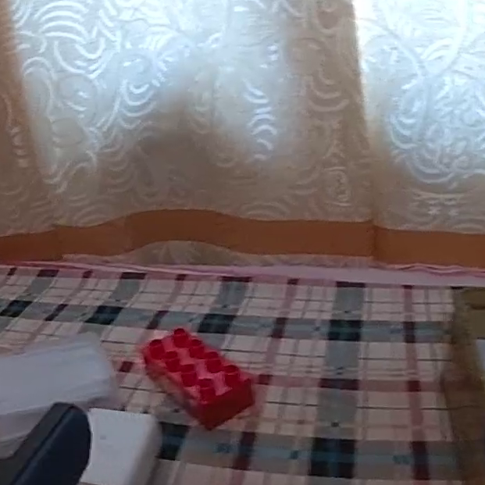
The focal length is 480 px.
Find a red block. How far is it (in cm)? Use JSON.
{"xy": [215, 390], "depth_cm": 22.7}
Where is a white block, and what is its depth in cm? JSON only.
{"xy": [124, 440], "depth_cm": 19.3}
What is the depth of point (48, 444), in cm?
8.3
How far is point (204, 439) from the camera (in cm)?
22.1
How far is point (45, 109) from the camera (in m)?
0.33
